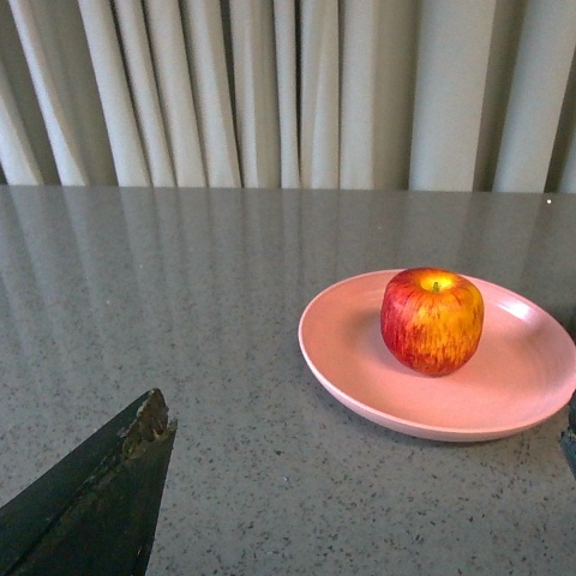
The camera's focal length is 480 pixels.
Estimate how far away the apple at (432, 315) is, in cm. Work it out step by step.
Physical span ≈ 7.3 cm
Edges: (424, 373), (439, 269)
Span in pixels = sqrt((439 - 424)^2 + (373 - 269)^2) = 105 px
Distance from the camera = focal length * physical span / span in pixels = 480 * 7.3 / 105 = 33.4 cm
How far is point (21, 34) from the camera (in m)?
0.63
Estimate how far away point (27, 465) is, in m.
0.27
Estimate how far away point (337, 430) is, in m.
0.30
